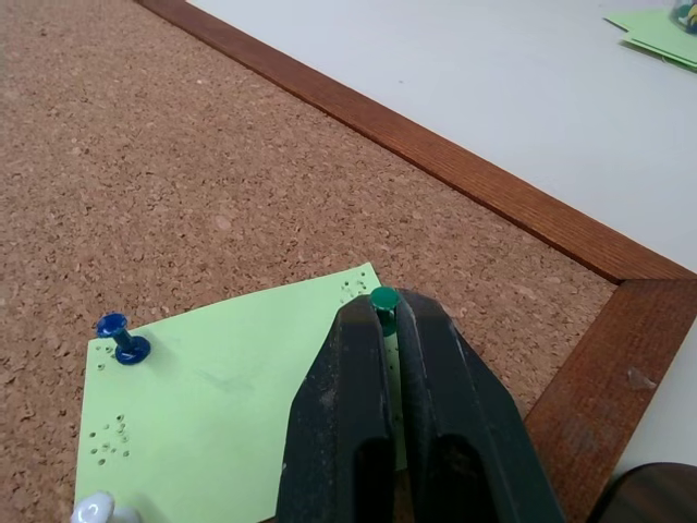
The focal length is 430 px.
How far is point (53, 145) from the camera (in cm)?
14.8
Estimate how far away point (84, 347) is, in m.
0.10
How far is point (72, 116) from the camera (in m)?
0.16
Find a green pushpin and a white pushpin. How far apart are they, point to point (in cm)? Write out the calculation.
Green pushpin: pixel (383, 299), depth ≈ 9.7 cm
White pushpin: pixel (102, 503), depth ≈ 7.1 cm
Difference across the image ≈ 5.8 cm
Depth difference = 9.7 - 7.1 = 2.6 cm
Straight-line distance = sqrt(difference across the image^2 + depth difference^2) = sqrt(5.8^2 + 2.6^2) = 6.4 cm
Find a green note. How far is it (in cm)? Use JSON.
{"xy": [182, 430], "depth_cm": 8.9}
